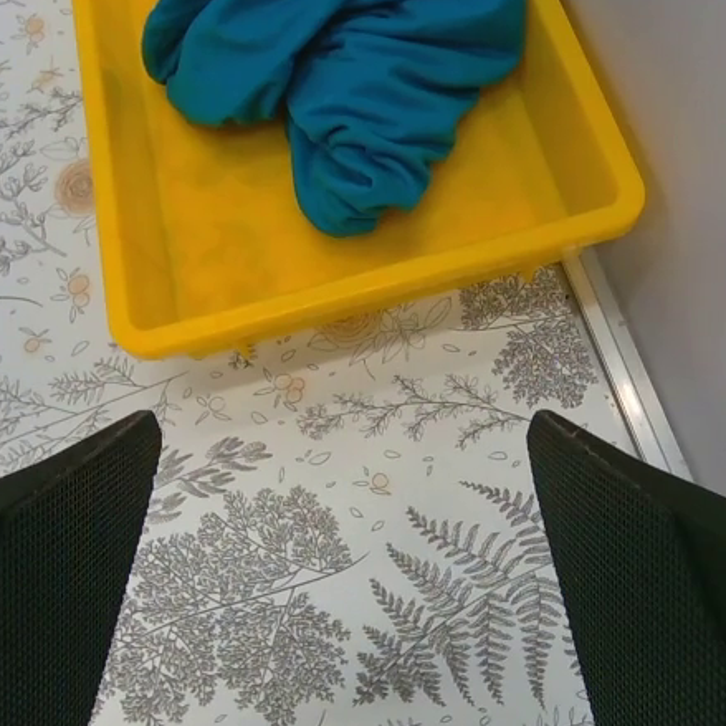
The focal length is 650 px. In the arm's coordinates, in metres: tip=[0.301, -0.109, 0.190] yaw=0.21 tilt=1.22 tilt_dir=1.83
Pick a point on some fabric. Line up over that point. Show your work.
Fabric: at (377, 37)
Going straight down, the gripper lands at: (388, 504)
Offset right in the image ≈ 0.002 m
Offset up in the image ≈ 0.222 m
Image right, in the arm's axes = (cos(yaw), sin(yaw)) = (cos(0.21), sin(0.21)) = (0.978, 0.208)
Image up, in the arm's axes = (-sin(yaw), cos(yaw)) = (-0.208, 0.978)
Move = offset right · image right + offset up · image up = 0.002 · (0.978, 0.208) + 0.222 · (-0.208, 0.978) = (-0.044, 0.218) m
Goal = tip + move = (0.301, -0.109) + (-0.044, 0.218) = (0.257, 0.109) m
Length of the move = √((-0.044)² + 0.218²) = 0.222 m
Lined up before moving (within 0.02 m)? 0.222 ≥ 0.02, so no
